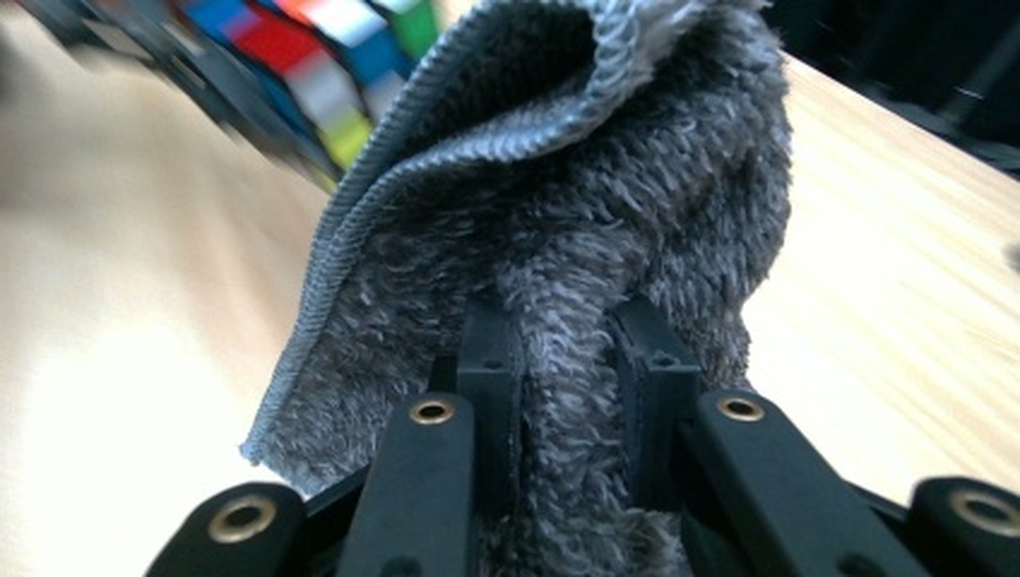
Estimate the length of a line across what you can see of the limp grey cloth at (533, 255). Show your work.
Real size ≈ 8.0 cm
Endpoints: (337, 190), (741, 325)
Apparent size = sqrt((741 - 337)^2 + (325 - 190)^2) = 426 px
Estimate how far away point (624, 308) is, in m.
0.089
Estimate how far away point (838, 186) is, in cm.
34.6
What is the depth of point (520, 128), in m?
0.082
